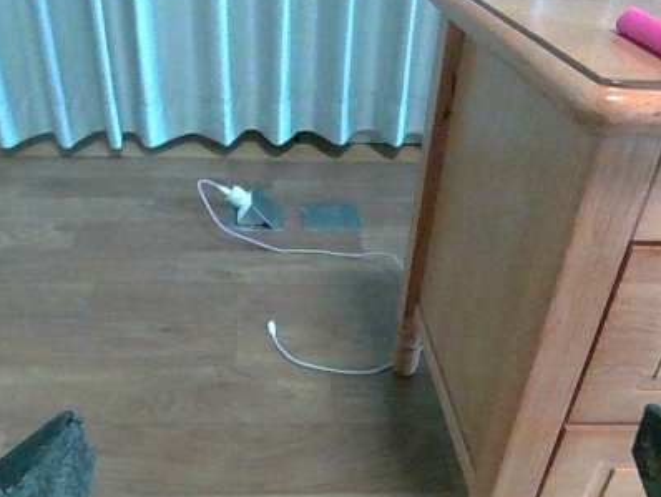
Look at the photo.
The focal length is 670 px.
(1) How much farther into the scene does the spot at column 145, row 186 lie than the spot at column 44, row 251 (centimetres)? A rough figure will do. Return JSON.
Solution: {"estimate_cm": 28}
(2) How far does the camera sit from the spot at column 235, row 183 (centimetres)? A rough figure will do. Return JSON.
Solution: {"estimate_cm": 156}
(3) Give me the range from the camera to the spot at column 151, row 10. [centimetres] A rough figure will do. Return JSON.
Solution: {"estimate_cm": 152}
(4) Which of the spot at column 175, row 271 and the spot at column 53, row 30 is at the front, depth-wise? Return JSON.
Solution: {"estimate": "spot at column 175, row 271"}
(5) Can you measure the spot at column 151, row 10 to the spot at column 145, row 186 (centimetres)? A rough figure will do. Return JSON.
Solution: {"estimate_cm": 40}
